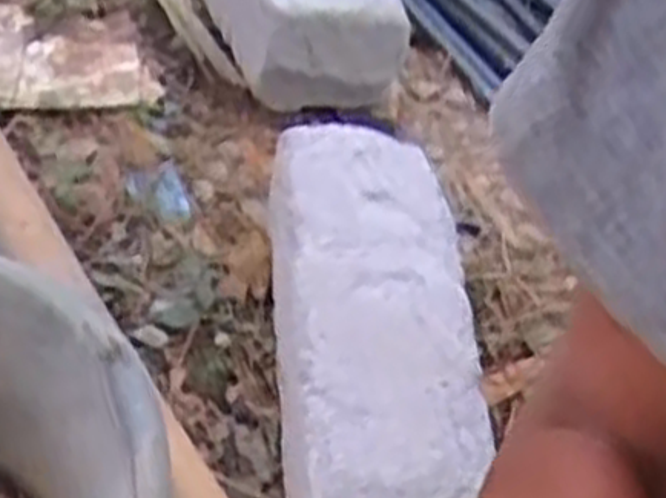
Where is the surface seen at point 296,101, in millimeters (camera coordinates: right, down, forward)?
(-26, -108, 864)

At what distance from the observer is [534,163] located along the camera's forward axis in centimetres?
35.1

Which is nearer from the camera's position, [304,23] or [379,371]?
[379,371]

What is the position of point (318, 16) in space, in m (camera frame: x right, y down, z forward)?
(-0.010, -0.158, 0.798)

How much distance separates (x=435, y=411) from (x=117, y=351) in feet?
0.571

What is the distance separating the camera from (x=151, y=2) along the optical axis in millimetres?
933

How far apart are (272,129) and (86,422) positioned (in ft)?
1.194

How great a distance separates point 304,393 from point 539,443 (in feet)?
0.841

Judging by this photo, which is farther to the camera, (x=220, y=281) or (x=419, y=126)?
(x=419, y=126)

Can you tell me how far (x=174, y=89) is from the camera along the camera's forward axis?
89.2 cm

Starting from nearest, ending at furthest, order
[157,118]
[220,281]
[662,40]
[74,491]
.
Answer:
[662,40] → [74,491] → [220,281] → [157,118]

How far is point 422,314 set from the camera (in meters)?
0.665

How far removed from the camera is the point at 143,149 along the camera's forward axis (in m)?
0.852

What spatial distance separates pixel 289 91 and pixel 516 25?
0.255 metres

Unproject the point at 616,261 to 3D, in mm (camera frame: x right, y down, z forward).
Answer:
(80, 3, 342)

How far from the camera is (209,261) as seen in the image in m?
0.776

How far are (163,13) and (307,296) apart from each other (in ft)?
1.186

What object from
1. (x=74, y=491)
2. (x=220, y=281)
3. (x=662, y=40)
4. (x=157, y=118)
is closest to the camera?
(x=662, y=40)

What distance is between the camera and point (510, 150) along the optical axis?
1.160ft

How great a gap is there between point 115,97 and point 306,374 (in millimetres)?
335

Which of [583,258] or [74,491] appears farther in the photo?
[74,491]

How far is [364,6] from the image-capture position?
80.5 centimetres

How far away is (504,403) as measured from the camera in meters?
0.750
